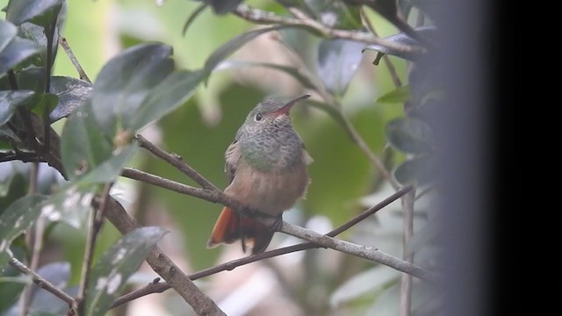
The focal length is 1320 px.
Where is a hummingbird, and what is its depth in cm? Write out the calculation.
Location: (262, 175)
Edge pixels: (242, 250), (284, 103)
Size in the image = sqrt((284 - 242)^2 + (250 - 103)^2) = 153 px
True size ≈ 7.1 cm
Depth = focal length * true size / size in the image = 1320 * 7.1 / 153 = 61.3 cm
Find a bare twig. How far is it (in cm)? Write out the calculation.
Location: (262, 256)
Edge pixels: (111, 306), (412, 188)
Size in the image = sqrt((412 - 111)^2 + (306 - 188)^2) = 323 px
True size ≈ 13.0 cm
Depth = focal length * true size / size in the image = 1320 * 13.0 / 323 = 53.1 cm
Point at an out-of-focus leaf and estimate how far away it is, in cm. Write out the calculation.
Location: (270, 66)
Edge pixels: (220, 62), (312, 82)
Size in the image = sqrt((312 - 220)^2 + (82 - 62)^2) = 94 px
True size ≈ 5.0 cm
Depth = focal length * true size / size in the image = 1320 * 5.0 / 94 = 70.2 cm
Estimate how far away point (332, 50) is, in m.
0.668
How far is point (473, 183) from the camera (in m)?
0.442
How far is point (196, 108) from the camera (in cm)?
87.5
